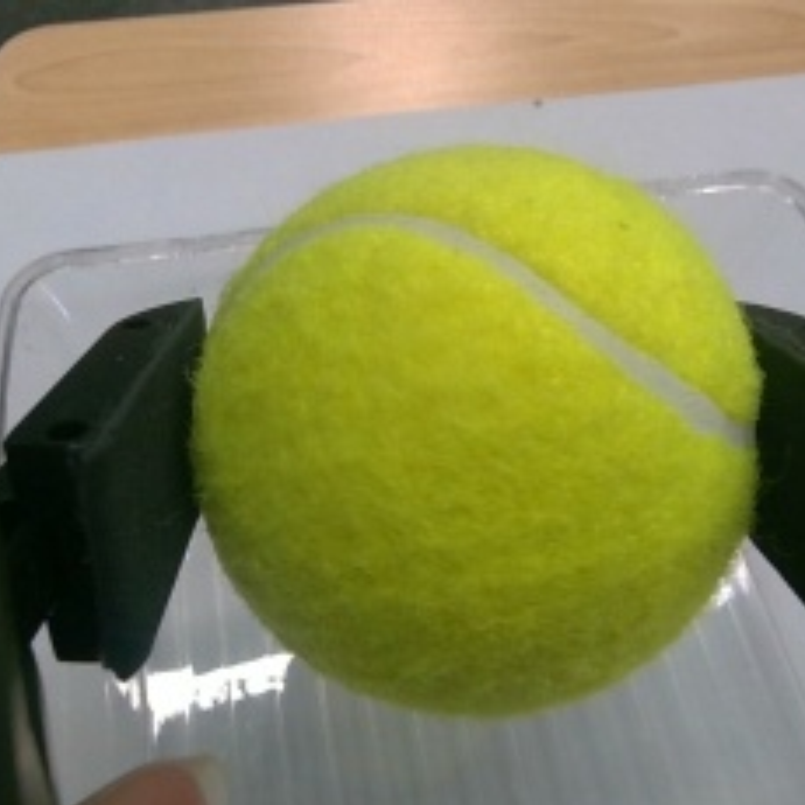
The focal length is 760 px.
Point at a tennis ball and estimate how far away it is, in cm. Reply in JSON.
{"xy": [470, 428], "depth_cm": 7.8}
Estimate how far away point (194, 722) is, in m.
0.167
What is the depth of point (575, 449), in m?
0.078
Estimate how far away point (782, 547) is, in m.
0.095
